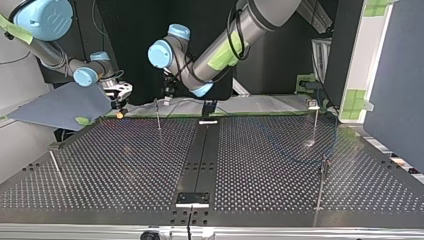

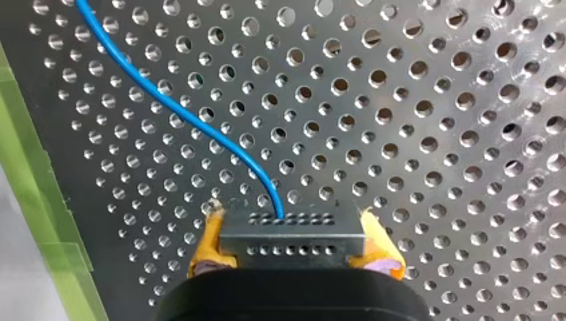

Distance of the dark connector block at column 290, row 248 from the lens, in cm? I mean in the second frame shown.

Approx. 11.3 centimeters.

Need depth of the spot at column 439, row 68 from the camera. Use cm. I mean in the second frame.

Approx. 20.2 centimeters.

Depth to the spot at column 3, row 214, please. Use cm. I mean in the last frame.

Approx. 31.0 centimeters.

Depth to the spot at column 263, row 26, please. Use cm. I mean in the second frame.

Approx. 21.2 centimeters.

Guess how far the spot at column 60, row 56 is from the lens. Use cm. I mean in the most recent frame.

Approx. 24.4 centimeters.

